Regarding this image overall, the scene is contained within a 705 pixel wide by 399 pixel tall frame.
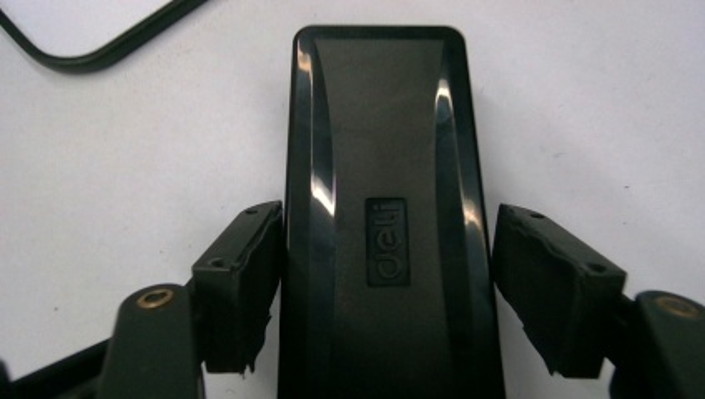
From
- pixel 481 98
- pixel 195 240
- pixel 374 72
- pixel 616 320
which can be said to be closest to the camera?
pixel 616 320

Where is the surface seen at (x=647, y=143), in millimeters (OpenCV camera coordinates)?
(104, -19, 126)

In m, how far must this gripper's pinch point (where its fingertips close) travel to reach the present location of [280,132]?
0.04

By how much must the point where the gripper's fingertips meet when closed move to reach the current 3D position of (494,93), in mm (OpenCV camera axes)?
(42, -44, 17)

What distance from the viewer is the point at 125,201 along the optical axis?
11.1cm

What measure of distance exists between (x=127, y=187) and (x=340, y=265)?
0.08 meters

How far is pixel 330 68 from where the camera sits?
85 mm

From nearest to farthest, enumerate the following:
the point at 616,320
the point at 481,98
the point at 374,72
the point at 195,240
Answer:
the point at 616,320, the point at 374,72, the point at 195,240, the point at 481,98

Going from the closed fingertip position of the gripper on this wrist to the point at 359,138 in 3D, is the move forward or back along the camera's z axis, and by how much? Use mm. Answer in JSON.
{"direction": "back", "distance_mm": 31}

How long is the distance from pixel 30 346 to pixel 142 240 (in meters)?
0.04

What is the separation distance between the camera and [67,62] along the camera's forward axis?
120mm

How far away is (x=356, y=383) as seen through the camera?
2.83 inches

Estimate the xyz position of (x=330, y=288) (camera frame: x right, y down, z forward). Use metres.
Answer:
(-0.005, 0.019, 0.076)

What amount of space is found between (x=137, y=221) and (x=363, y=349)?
0.08 metres

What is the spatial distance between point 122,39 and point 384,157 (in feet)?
0.34

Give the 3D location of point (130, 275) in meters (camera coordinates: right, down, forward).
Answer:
(-0.065, 0.022, 0.105)

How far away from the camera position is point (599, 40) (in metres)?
0.14

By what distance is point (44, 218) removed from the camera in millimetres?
109

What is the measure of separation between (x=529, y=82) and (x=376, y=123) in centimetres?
8.0

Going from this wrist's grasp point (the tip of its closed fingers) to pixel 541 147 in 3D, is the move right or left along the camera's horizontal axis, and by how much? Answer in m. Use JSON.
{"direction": "right", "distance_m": 0.057}

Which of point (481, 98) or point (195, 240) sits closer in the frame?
point (195, 240)

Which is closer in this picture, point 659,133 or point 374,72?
point 374,72

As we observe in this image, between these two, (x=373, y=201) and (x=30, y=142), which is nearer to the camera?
(x=373, y=201)

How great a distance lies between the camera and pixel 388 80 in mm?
84

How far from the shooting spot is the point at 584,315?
0.06 meters

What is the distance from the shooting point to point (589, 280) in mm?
60
